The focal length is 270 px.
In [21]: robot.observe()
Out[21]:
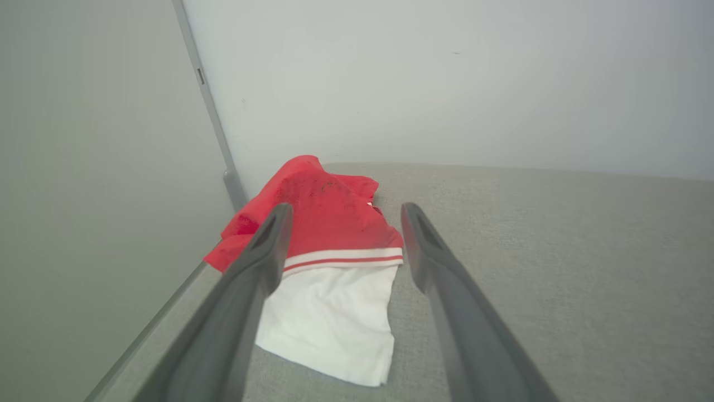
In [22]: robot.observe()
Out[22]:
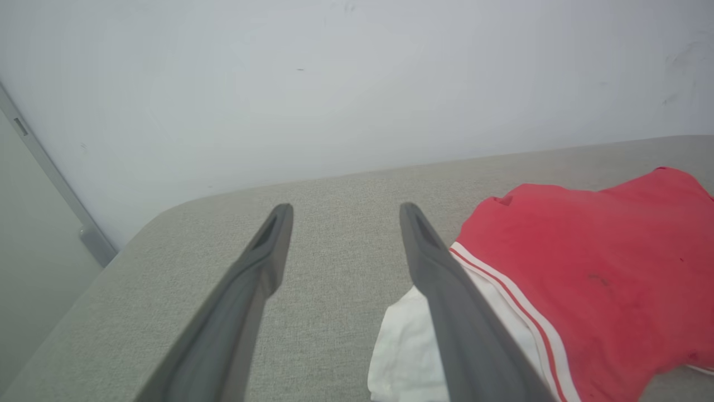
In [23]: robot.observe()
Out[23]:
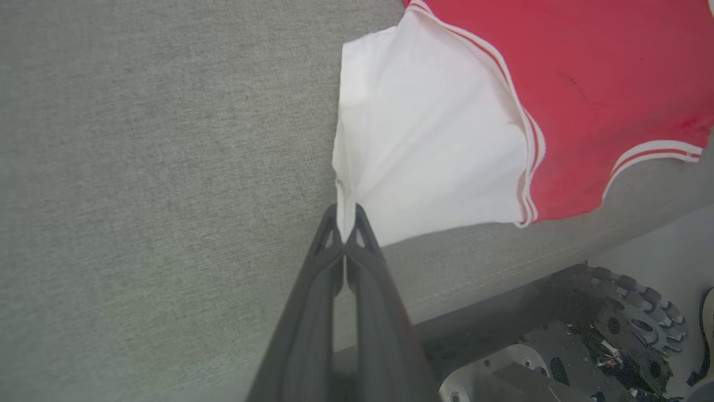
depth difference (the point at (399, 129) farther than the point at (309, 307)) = 105 mm
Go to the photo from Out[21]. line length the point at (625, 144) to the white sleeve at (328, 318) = 648 mm
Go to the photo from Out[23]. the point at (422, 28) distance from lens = 184 mm
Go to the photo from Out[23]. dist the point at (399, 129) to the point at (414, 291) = 104 mm
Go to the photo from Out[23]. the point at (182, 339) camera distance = 143 mm
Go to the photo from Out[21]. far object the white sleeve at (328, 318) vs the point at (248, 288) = the white sleeve at (328, 318)
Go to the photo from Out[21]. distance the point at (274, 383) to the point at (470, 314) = 204 mm
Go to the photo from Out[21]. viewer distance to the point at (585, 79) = 475 mm
